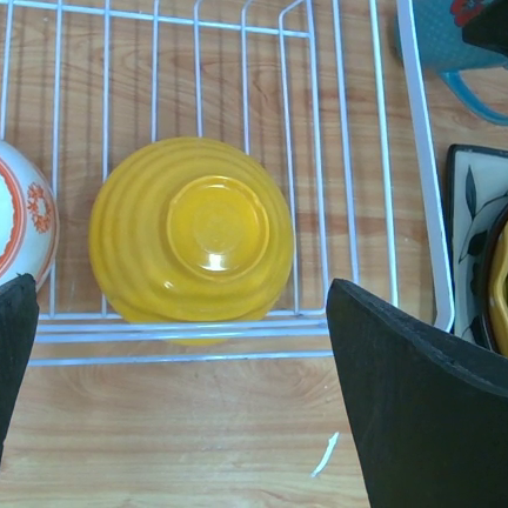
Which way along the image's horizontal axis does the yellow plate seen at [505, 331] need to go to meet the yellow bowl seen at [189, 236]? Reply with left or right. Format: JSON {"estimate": "left"}
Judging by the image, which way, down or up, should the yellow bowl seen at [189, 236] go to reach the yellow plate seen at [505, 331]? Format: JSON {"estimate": "down"}
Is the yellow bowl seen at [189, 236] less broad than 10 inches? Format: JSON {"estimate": true}
